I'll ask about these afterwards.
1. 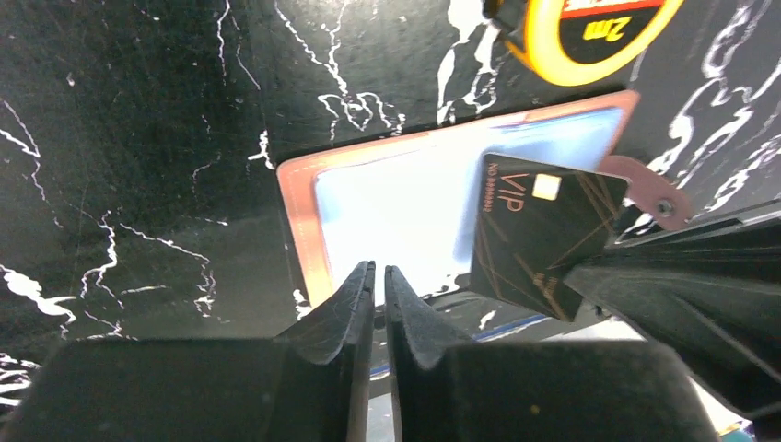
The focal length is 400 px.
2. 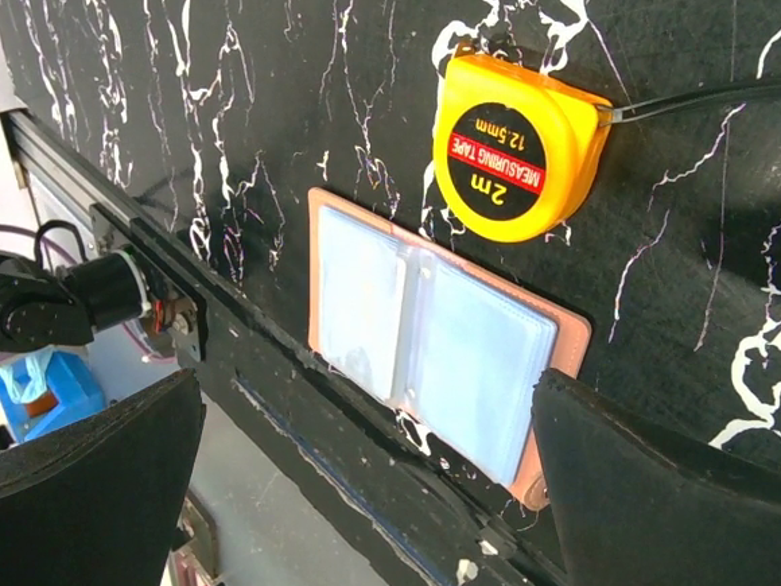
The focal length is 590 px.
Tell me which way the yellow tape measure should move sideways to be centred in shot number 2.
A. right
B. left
B

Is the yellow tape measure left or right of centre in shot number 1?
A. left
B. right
B

